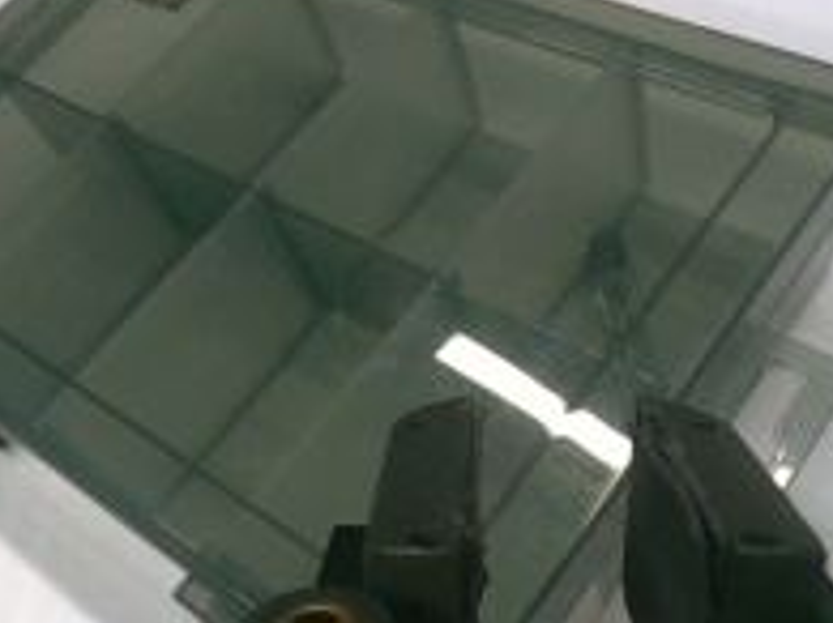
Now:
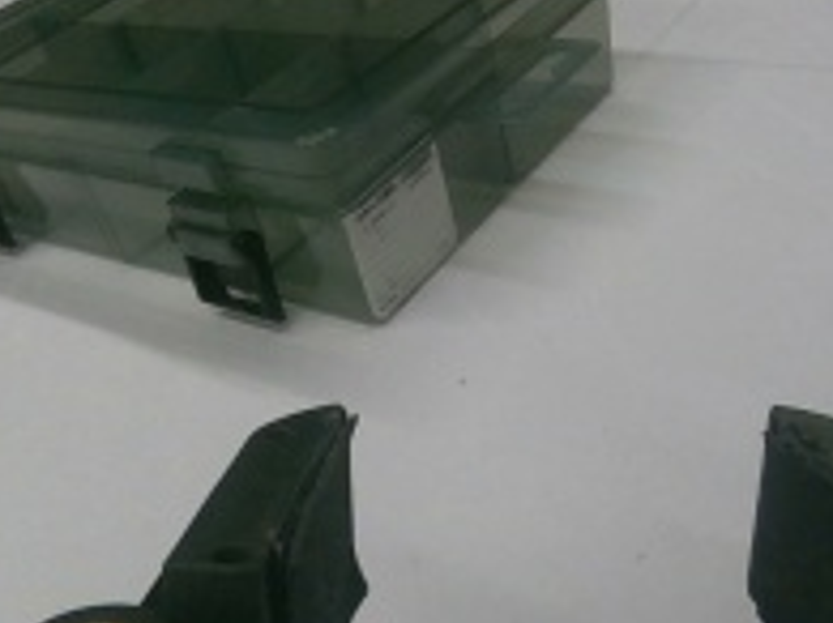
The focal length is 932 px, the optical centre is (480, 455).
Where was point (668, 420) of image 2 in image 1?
out of view
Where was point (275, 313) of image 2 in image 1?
out of view
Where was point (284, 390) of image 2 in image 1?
out of view
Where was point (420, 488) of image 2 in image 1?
out of view
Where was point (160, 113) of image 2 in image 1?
[181, 513]
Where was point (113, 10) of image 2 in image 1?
[102, 80]
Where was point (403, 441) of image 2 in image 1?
out of view
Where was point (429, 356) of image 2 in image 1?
out of view
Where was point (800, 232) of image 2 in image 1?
out of view
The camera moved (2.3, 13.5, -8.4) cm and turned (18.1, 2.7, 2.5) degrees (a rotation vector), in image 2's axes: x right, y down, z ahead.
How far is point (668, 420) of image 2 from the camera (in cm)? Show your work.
Same point in image 1: out of view, so can't triangulate
Depth by eye ≈ 18.5 cm
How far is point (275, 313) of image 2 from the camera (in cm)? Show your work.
Same point in image 1: out of view, so can't triangulate
Depth by eye ≈ 22.6 cm
